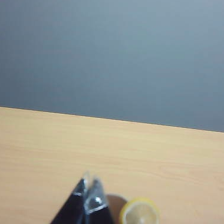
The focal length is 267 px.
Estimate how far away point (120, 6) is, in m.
0.641
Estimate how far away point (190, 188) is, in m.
0.532
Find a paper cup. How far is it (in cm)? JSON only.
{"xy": [115, 202], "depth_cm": 37.2}
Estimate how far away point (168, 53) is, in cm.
68.1
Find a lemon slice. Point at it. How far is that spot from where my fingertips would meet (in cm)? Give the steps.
Where the fingertips would meet: at (87, 190), depth: about 9.5 cm
Lemon slice: at (140, 213), depth: about 33.6 cm
Ahead = object depth - fingertip depth = 33.6 - 9.5 = 24.1 cm
Right of the fingertips: about 4.2 cm
Down from the fingertips: about 12.5 cm
Straight-line distance = sqrt(ahead^2 + right^2 + down^2) = sqrt(24.1^2 + 4.2^2 + 12.5^2) = 27.5 cm
